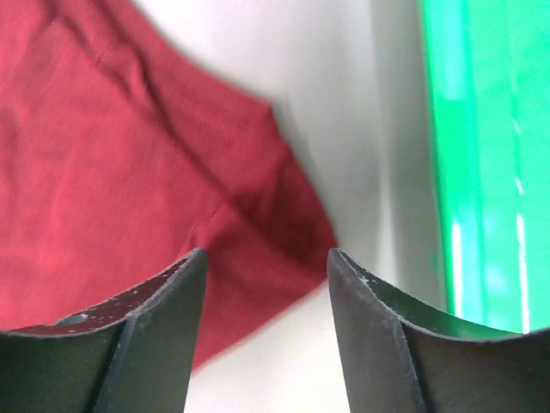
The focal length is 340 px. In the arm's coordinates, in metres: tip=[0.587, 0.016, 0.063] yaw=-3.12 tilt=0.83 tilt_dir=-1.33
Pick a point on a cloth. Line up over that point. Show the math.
Cloth: at (138, 161)
Going straight down, the gripper lands at: (281, 243)
Gap right in the image ≈ -0.081 m
Gap up in the image ≈ 0.044 m
Image right, in the arm's axes = (cos(yaw), sin(yaw)) = (cos(-3.12), sin(-3.12)) = (-1.000, -0.022)
Image up, in the arm's axes = (-sin(yaw), cos(yaw)) = (0.022, -1.000)
Move = gap right * image right + gap up * image up = -0.081 * (-1.000, -0.022) + 0.044 * (0.022, -1.000) = (0.082, -0.042) m
Target = tip + move = (0.587, 0.016) + (0.082, -0.042) = (0.669, -0.026) m
Length of the move = sqrt(0.082^2 + (-0.042)^2) = 0.092 m
Lined up already (within 0.02 m)? 0.092 >= 0.02, so no
